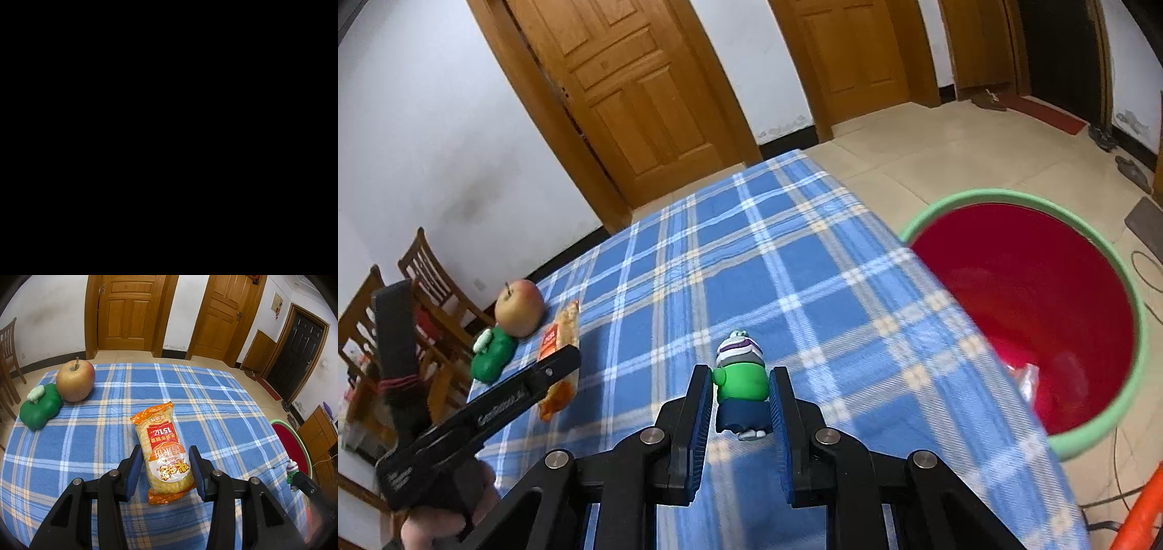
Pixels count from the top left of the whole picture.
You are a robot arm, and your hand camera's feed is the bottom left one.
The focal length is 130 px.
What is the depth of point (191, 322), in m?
1.300
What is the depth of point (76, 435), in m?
0.141
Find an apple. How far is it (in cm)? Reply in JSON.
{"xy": [74, 381], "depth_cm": 14.6}
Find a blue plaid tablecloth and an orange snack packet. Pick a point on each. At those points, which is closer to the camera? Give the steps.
Blue plaid tablecloth: pixel (211, 406), depth ≈ 23.1 cm
Orange snack packet: pixel (163, 450), depth ≈ 10.8 cm
Comparison: 10.8 < 23.1
Closer: orange snack packet
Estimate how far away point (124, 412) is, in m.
0.184
